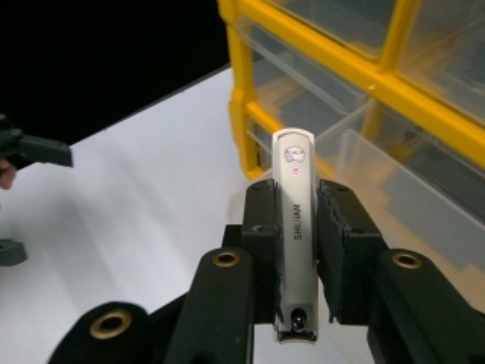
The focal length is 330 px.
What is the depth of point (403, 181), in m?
0.161
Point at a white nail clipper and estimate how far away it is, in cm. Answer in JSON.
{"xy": [293, 140], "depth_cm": 9.4}
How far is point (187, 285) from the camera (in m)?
0.328
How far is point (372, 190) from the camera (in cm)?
18.3
